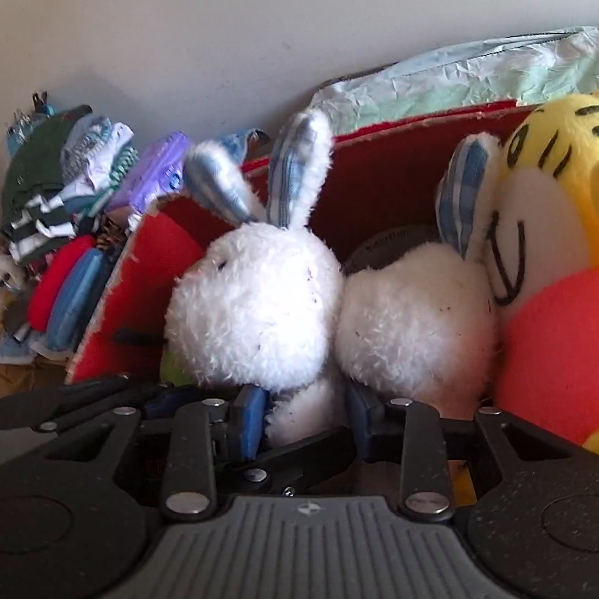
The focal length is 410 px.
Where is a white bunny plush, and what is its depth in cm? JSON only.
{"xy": [252, 313], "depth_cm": 14.1}
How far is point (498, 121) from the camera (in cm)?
17.5
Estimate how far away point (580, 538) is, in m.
0.042
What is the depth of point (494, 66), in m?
0.422
